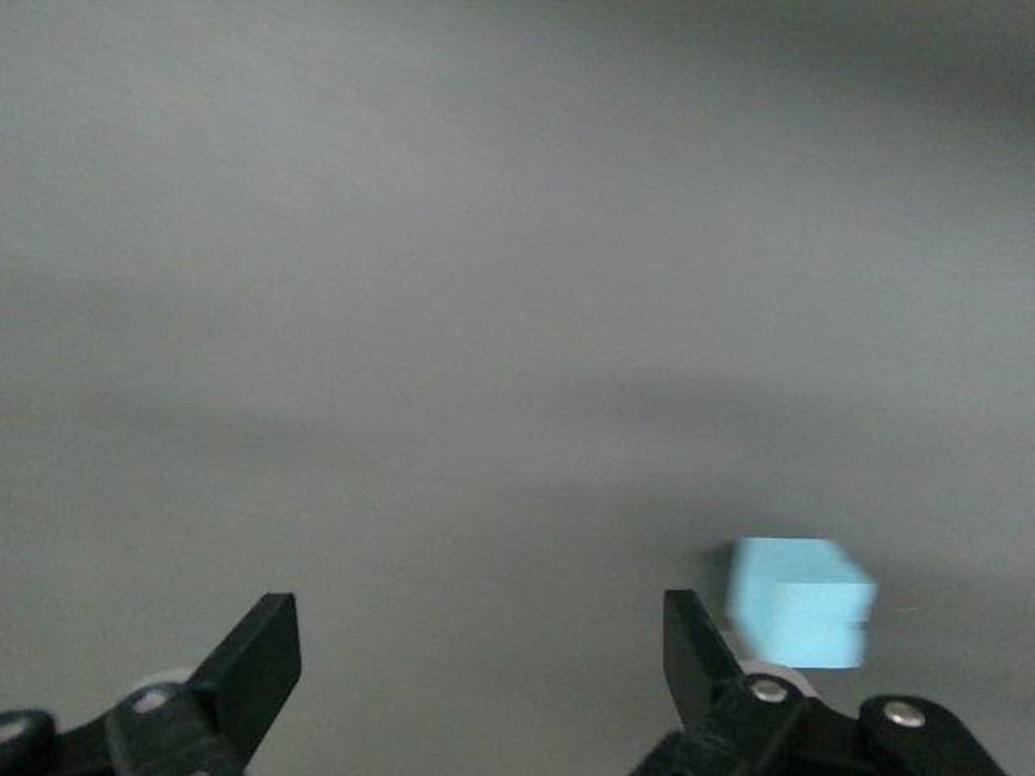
gripper opening for the blue block at column 799, row 602 - 9 cm
